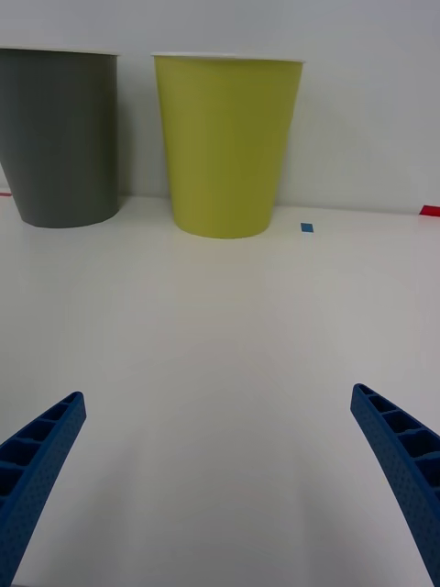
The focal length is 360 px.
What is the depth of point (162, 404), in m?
0.274
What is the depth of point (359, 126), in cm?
60.7
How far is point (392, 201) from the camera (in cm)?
67.4
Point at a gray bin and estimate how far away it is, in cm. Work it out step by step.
Location: (59, 129)
Opposite edges: (58, 51), (59, 226)
Size in pixels = √((59 - 58)² + (226 - 51)²) = 175 px
True size ≈ 23.0 cm
Depth = focal length × true size / size in pixels = 360 × 23.0 / 175 = 47.3 cm
